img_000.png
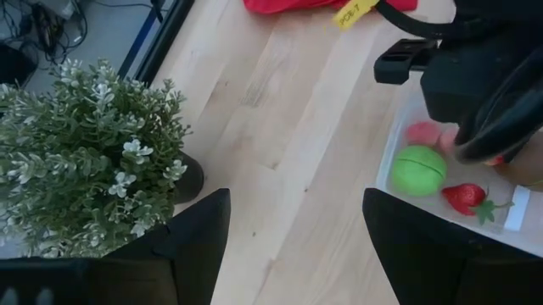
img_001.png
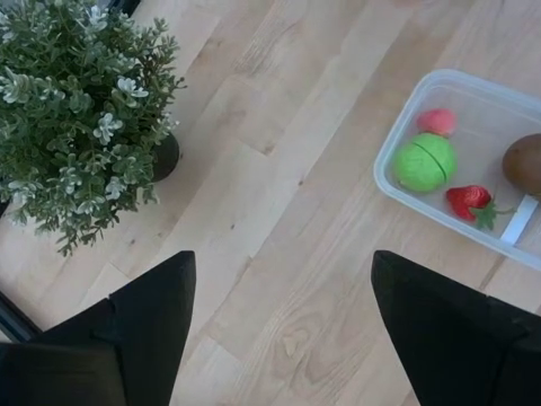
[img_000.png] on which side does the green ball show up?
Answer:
right
